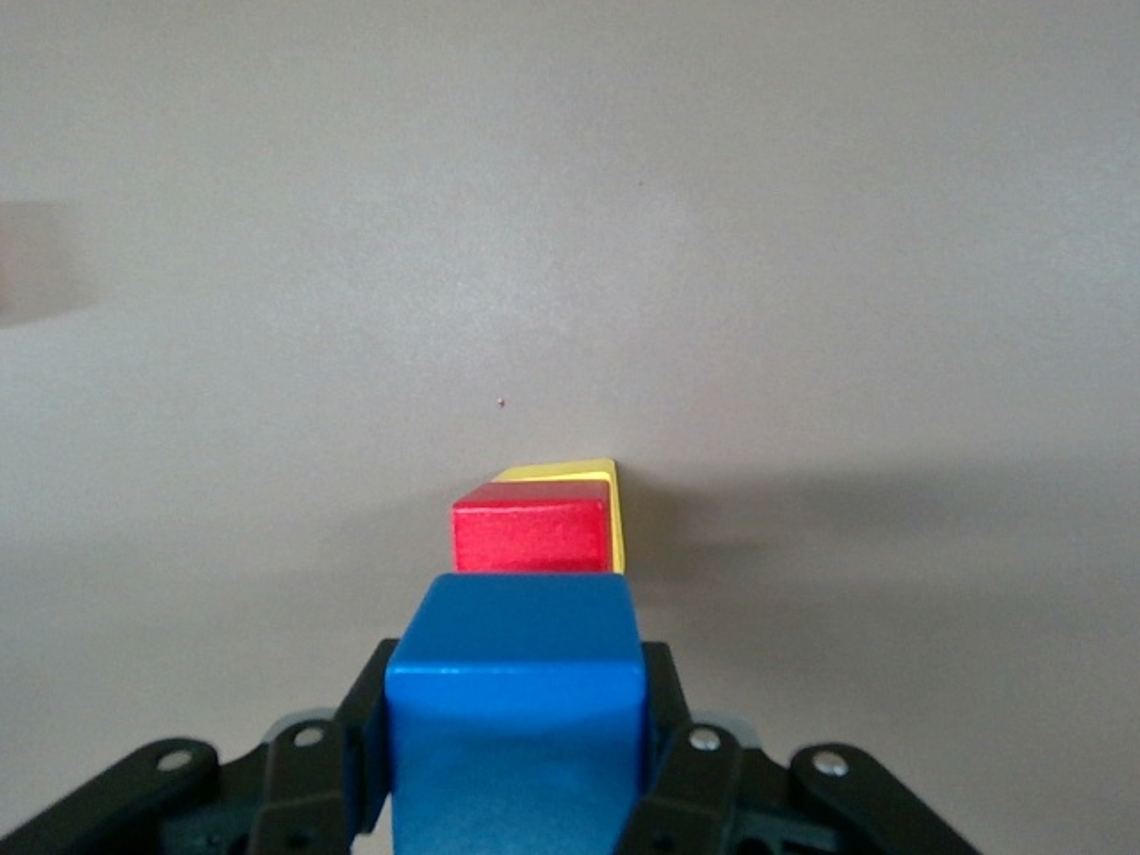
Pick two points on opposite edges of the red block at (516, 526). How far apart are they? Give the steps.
Actual size: about 4.9 cm
Endpoints: (453, 526), (608, 526)
Size in the image = 608 - 453 = 155 px
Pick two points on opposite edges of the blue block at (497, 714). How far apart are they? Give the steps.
Actual size: about 4.9 cm
Endpoints: (389, 714), (643, 714)
Size in the image = 643 - 389 = 254 px
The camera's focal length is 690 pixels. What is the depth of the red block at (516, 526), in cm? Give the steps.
Depth = focal length * actual size / size in the image = 690 * 4.9 / 155 = 21.8 cm
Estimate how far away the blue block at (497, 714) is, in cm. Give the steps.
Depth = focal length * actual size / size in the image = 690 * 4.9 / 254 = 13.3 cm
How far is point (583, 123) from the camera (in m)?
0.305
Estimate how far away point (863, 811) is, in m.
0.096
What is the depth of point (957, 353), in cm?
29.8
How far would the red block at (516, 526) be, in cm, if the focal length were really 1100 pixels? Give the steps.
Depth = focal length * actual size / size in the image = 1100 * 4.9 / 155 = 34.8 cm
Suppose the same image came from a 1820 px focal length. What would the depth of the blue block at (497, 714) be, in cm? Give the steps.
Depth = focal length * actual size / size in the image = 1820 * 4.9 / 254 = 35.1 cm
